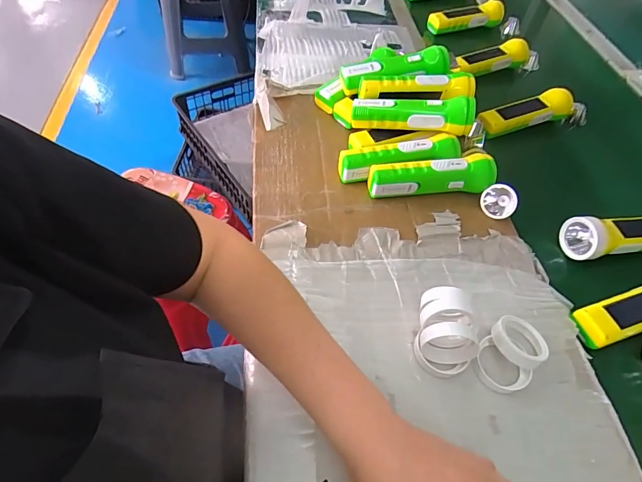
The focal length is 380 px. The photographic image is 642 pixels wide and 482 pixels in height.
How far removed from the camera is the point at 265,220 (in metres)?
0.466

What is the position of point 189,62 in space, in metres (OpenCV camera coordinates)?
(-0.533, -0.724, 1.538)

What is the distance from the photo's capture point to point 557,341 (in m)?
0.393

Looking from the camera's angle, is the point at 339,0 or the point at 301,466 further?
the point at 339,0

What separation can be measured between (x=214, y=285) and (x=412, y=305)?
216 millimetres

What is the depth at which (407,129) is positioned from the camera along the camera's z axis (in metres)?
0.508

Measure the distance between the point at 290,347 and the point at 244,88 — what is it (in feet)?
4.089

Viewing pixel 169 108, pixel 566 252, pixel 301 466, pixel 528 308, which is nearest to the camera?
pixel 301 466

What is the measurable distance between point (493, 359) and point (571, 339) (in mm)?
86

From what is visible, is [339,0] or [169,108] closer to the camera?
[339,0]

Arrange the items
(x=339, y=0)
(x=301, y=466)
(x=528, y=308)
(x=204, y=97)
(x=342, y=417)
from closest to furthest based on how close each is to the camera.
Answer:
(x=342, y=417), (x=301, y=466), (x=528, y=308), (x=339, y=0), (x=204, y=97)

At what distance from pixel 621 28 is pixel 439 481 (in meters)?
0.956

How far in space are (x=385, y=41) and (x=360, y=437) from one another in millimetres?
629

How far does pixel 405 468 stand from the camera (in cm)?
26.0

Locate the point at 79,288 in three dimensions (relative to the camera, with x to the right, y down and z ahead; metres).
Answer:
(-0.121, 0.024, 0.193)

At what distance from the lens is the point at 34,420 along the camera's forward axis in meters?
0.148

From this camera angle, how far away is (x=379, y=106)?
507mm

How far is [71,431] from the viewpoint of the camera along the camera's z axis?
155mm

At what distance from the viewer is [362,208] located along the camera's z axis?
492 mm

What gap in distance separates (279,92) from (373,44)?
21.3cm

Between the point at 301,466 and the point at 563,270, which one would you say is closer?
the point at 301,466

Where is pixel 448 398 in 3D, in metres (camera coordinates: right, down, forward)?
(0.119, 0.147, 0.364)

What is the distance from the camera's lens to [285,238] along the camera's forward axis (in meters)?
0.450
